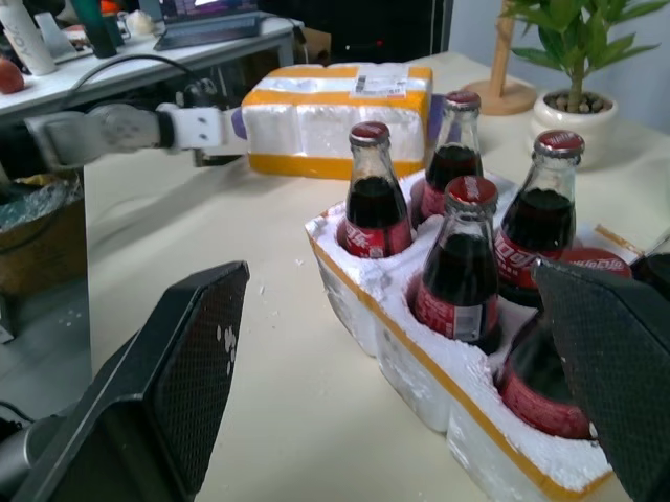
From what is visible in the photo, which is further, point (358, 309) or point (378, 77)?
point (378, 77)

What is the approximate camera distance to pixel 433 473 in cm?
28.2

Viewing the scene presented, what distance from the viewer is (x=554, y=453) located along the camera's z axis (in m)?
0.188

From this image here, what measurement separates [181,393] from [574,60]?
0.599 metres

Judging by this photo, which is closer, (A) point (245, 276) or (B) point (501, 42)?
(A) point (245, 276)

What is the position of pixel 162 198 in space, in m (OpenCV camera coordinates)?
(-0.238, -0.074, 0.588)

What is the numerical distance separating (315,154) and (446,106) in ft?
0.899

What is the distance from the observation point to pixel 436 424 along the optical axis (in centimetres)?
29.0

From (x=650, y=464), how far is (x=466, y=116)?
0.933 ft

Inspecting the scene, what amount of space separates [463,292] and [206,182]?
0.468 meters

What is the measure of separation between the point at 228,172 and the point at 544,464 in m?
0.553

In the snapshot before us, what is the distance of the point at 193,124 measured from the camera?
526 millimetres

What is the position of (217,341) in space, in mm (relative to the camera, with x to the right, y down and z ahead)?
(-21, 17, 78)

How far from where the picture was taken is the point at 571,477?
0.593 ft

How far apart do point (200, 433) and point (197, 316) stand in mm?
20

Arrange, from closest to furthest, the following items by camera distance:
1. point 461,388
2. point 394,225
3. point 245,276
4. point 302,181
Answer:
point 245,276 < point 461,388 < point 394,225 < point 302,181

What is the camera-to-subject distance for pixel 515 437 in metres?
0.196

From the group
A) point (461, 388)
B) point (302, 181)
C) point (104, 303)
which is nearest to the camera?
point (461, 388)

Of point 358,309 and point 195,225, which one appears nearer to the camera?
point 358,309

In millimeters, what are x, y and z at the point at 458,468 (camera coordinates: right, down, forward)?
(89, 151, 284)

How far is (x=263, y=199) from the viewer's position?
56.6cm

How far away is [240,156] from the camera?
65.5 centimetres

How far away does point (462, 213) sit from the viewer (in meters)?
0.222
